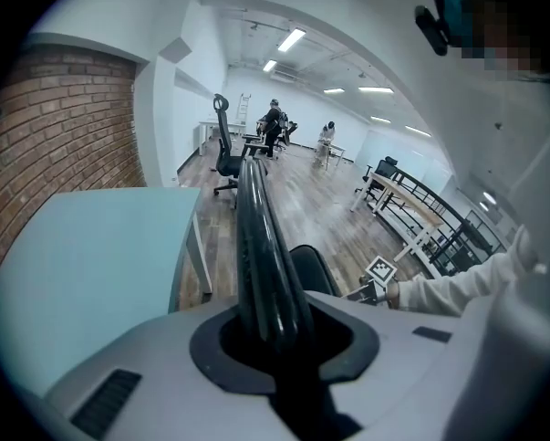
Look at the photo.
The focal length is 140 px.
[request] I'd like to know the distance between the backrest at pixel 228,141 and the office chair at pixel 226,159. (Unit: m)
[reply] Around 0.20 m
[request] how far away is the spot at pixel 161,265 from the camera in this shot
(Unit: m)
[reply] Around 0.22 m
[request] How far away from the viewer does the office chair at pixel 226,159 sit (m)?
[reply] Around 1.39 m
[request] The backrest at pixel 228,141 or the spot at pixel 199,119: which one is farther away from the camera?
[reply] The spot at pixel 199,119
